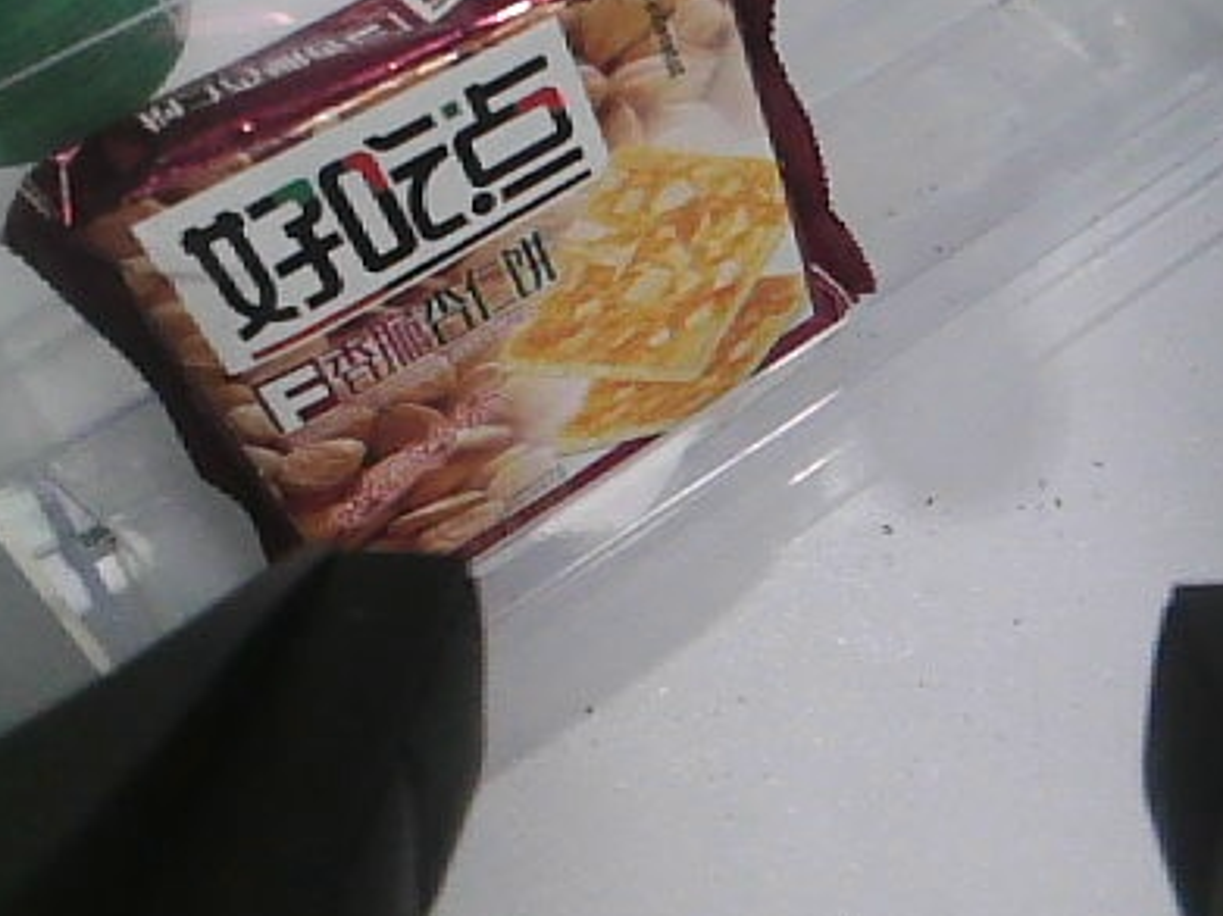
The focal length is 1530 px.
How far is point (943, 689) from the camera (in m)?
0.34
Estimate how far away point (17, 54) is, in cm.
26.4
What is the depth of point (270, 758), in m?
0.09
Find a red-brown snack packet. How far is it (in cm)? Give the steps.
Position in the image: (473, 232)
Endpoints: (167, 402), (790, 87)
Size in pixels = √((790 - 167)² + (402 - 87)²) = 698 px
Real size ≈ 13.6 cm
Distance = focal length × real size / size in pixels = 1530 × 13.6 / 698 = 29.8 cm
